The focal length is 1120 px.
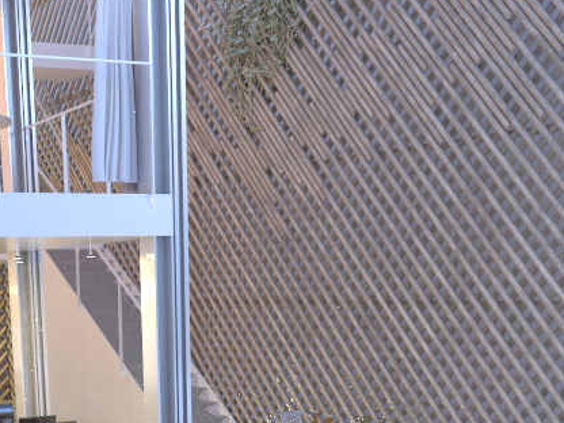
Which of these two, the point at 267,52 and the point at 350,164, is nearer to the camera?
the point at 350,164

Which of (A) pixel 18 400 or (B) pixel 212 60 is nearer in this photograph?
(A) pixel 18 400

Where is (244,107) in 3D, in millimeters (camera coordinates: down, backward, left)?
(-588, -7418, 241)

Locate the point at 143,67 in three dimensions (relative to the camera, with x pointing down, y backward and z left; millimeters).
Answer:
(-550, -4901, 570)

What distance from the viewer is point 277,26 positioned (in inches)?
281

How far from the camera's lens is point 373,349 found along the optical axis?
6.38 m

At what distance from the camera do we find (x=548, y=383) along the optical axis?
17.7ft

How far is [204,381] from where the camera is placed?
7668mm

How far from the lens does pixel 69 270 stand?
8.43m

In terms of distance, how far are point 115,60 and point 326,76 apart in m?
2.27

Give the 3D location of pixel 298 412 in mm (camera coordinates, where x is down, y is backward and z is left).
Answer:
(1038, -5976, -104)

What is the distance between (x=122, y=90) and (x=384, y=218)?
197cm

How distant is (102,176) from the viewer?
4805 mm

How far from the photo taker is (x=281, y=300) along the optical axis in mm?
7050

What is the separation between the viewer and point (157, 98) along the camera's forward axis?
194 inches

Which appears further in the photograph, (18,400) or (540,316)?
(18,400)

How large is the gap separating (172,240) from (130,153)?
1.31 feet

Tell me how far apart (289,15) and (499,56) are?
1607 mm

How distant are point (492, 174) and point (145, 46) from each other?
1.85 metres

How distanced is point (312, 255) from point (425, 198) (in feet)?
3.01

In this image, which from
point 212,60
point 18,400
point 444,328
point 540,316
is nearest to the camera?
point 540,316

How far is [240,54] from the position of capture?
24.3 ft

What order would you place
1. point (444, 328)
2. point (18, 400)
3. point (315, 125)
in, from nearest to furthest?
point (444, 328), point (18, 400), point (315, 125)
